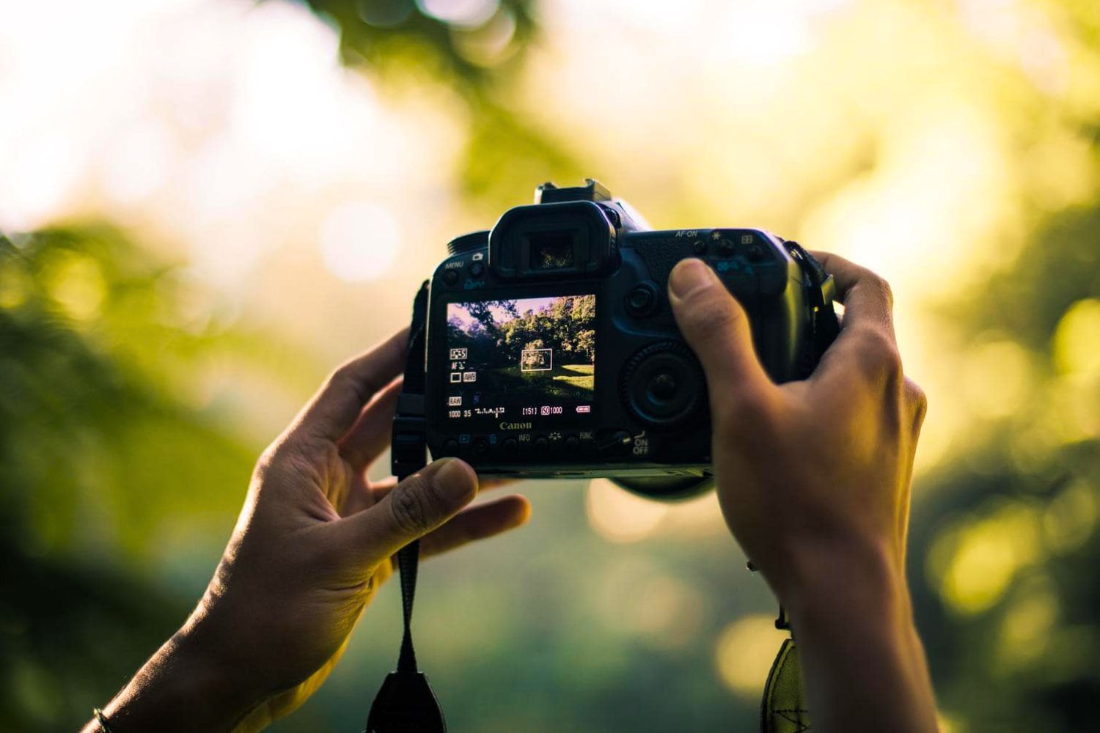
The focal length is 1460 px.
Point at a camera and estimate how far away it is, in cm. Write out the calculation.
Pixel: (596, 341)
Edges: (411, 370), (831, 298)
Apparent size = √((831 − 411)² + (370 − 298)²) = 426 px
True size ≈ 14.8 cm
Depth = focal length × true size / apparent size = 1460 × 14.8 / 426 = 50.7 cm
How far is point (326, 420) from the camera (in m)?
0.57
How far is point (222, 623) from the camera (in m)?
0.52
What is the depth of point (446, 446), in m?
0.52
